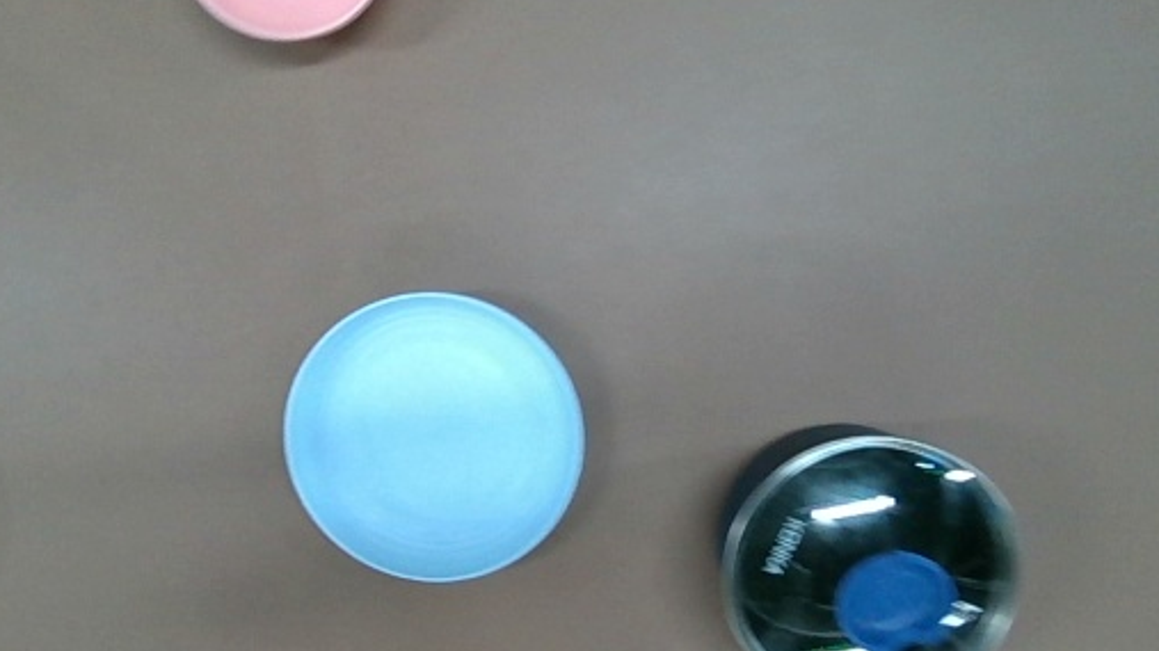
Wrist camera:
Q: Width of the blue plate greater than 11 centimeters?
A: Yes
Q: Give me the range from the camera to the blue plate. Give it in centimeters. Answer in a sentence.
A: The estimated depth of the blue plate from the camera is 60.8 centimeters.
